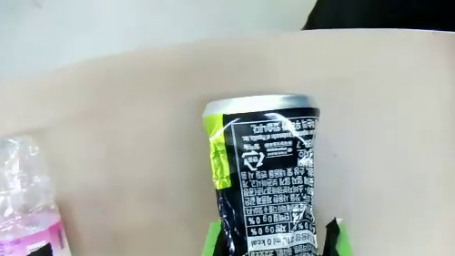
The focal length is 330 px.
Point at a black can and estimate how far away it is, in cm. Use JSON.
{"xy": [266, 214], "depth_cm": 12.7}
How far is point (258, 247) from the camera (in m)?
0.127
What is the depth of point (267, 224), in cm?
12.7
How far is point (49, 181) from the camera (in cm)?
15.0
